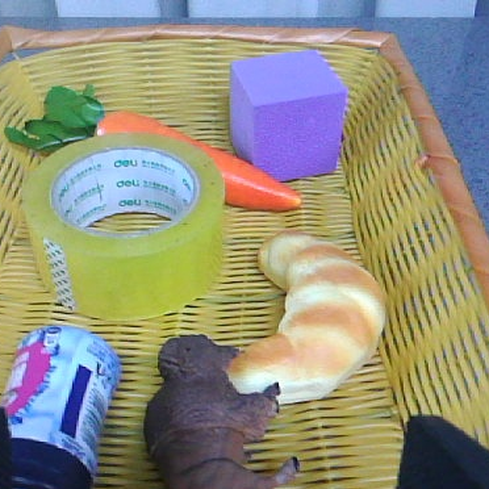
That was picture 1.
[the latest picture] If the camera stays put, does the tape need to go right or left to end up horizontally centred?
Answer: right
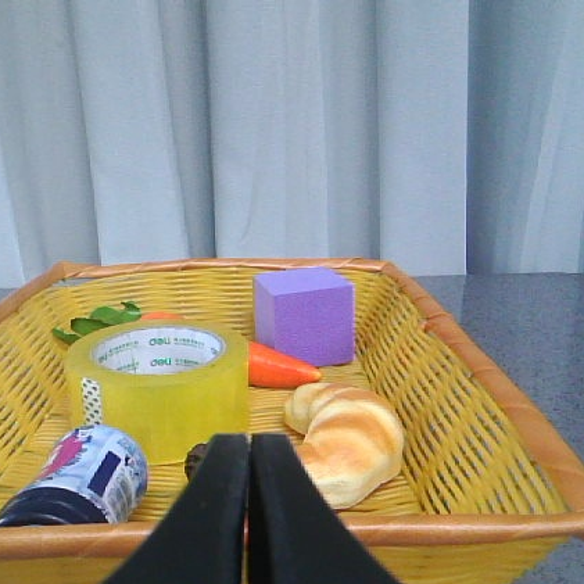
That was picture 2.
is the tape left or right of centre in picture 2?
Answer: left
